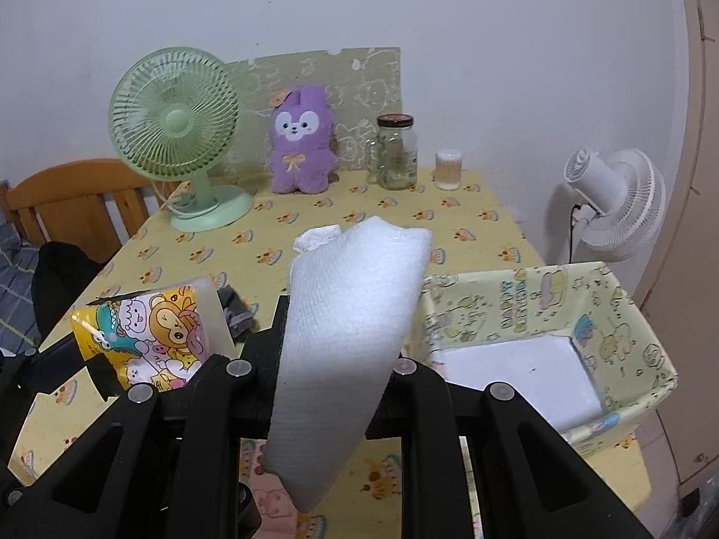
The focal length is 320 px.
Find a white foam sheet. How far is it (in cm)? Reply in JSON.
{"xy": [543, 368], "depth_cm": 23.3}
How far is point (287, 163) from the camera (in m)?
0.630
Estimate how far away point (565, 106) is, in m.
0.592
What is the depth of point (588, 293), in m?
0.228
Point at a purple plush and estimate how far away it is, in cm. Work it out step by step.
Position in the image: (302, 161)
Edge pixels: (270, 139), (330, 139)
Size in pixels = 330 − 270 = 60 px
True size ≈ 12.2 cm
Depth = focal length × true size ÷ size in pixels = 320 × 12.2 ÷ 60 = 65.1 cm
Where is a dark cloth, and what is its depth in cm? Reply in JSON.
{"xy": [64, 271], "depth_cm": 69.6}
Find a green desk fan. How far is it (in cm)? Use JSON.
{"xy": [174, 107], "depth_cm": 41.5}
